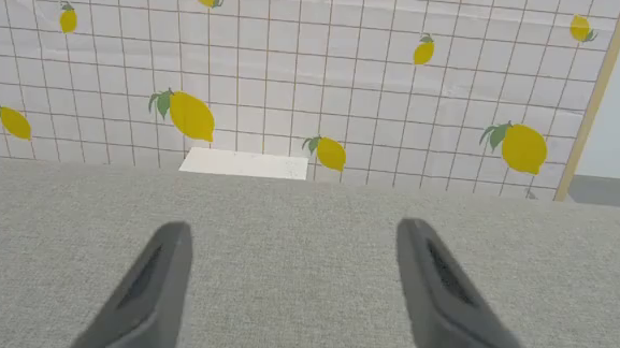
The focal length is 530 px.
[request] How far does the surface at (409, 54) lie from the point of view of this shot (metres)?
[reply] 0.866 metres
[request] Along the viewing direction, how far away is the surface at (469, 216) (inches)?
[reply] 16.0 inches
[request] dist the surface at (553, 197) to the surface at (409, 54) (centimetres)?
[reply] 38.2 centimetres
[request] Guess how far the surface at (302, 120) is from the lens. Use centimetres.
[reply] 92.6 centimetres
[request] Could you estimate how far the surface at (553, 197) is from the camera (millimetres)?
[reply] 975 millimetres
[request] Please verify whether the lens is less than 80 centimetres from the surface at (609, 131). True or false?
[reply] false
